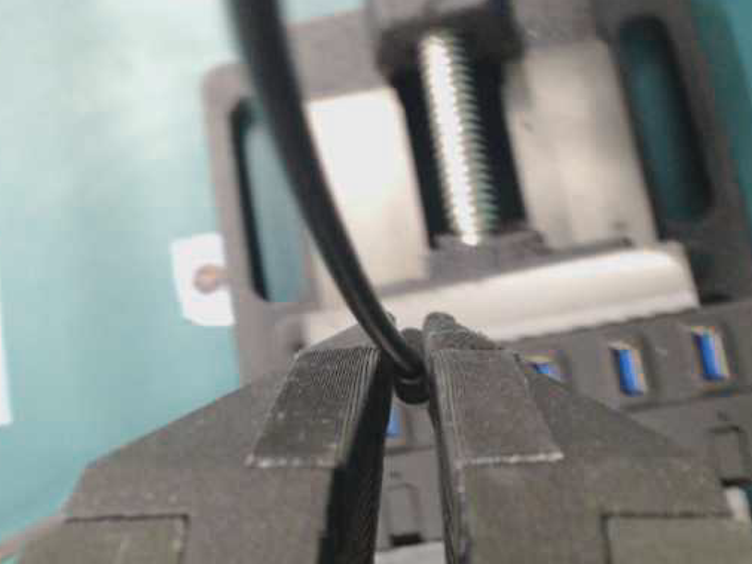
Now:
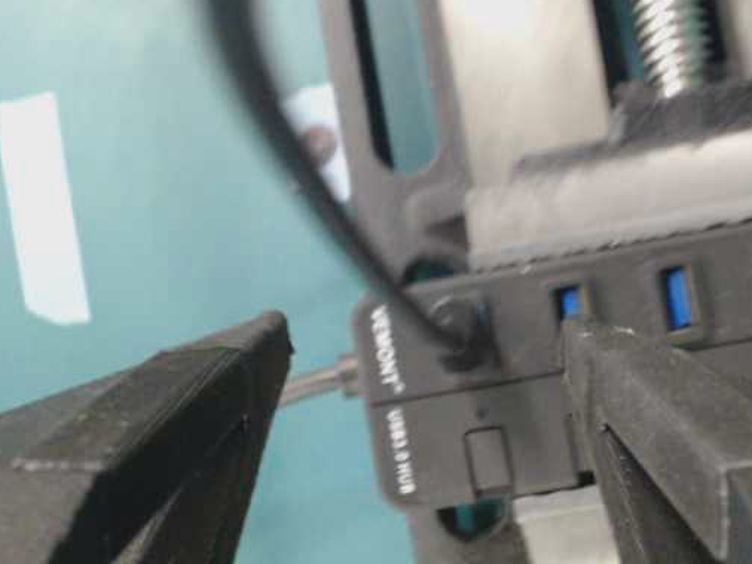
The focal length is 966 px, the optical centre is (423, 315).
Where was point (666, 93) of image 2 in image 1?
[462, 245]
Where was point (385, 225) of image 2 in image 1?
[259, 346]
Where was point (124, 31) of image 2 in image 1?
[52, 189]
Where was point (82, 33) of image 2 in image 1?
[18, 190]
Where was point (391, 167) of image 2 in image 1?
[266, 299]
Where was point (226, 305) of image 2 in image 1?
[127, 412]
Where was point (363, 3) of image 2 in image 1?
[248, 171]
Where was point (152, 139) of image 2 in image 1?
[71, 275]
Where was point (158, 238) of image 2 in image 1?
[72, 357]
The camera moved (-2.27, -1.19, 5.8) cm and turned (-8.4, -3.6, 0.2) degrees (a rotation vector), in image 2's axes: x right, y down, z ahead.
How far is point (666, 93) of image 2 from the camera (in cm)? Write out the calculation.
Same point in image 1: (462, 245)
Lens distortion: small
Corrected for the turn = (462, 245) rotated by (8.4, 3.6, -0.2) degrees = (524, 99)
Shift in x = 524 - 666 = -142 px
Pixels from centre = 524 - 423 = 101 px
Depth = (focal length * move right - pixels from centre * move ahead) / shift = (966 * (-2.27) - 101 * 5.8) / (-142) = (-2192.82 - 585.8) / (-142) = -2778.62 / (-142) = 19.6 cm
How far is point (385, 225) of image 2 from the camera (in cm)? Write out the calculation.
Same point in image 1: (259, 346)
Lens distortion: small
Corrected for the turn = (259, 346) rotated by (8.4, 3.6, -0.2) degrees = (320, 205)
Shift in x = 320 - 385 = -65 px
Pixels from centre = 320 - 423 = -103 px
Depth = (focal length * move right - pixels from centre * move ahead) / shift = (966 * (-2.27) - (-103) * 5.8) / (-65) = (-2192.82 - (-597.4)) / (-65) = -1595.42 / (-65) = 24.5 cm
